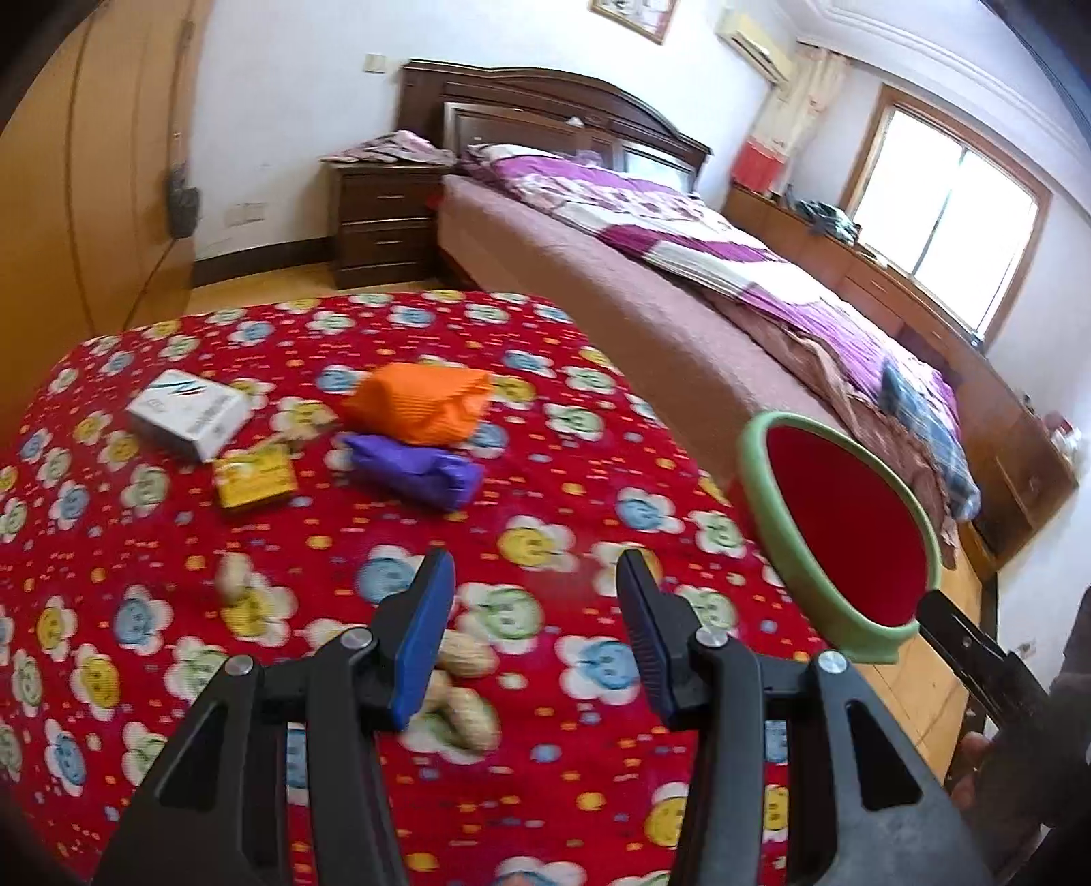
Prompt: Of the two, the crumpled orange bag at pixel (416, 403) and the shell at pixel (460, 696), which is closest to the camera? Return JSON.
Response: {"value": "shell"}

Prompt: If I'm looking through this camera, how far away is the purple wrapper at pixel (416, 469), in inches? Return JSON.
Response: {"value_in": 8.1}

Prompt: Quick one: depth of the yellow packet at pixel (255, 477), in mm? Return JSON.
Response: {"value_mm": 181}

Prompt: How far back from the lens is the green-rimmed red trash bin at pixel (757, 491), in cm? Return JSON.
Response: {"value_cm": 25.8}

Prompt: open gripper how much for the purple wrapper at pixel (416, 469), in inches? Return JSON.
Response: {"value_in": 1.0}

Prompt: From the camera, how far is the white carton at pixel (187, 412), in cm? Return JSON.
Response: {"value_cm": 18.9}

